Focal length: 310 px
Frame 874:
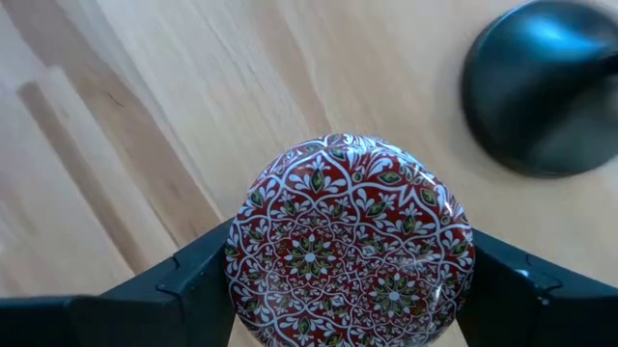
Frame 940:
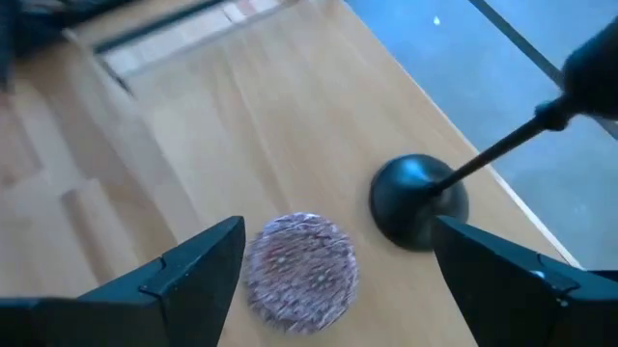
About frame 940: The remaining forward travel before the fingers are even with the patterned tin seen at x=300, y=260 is 4 cm.
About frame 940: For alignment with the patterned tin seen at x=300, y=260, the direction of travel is left.
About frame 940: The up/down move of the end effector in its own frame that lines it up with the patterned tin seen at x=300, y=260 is 4 cm down.
